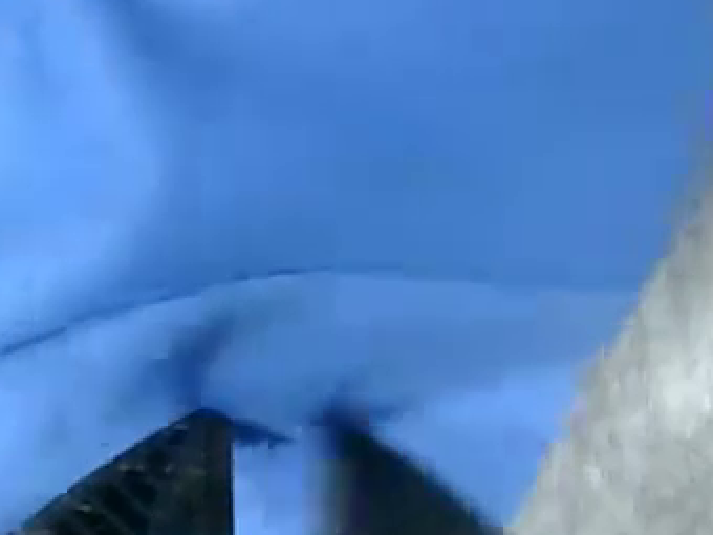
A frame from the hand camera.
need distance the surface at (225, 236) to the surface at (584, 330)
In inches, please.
Looks like 2.1 in.
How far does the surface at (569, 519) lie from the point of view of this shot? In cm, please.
15.9 cm.
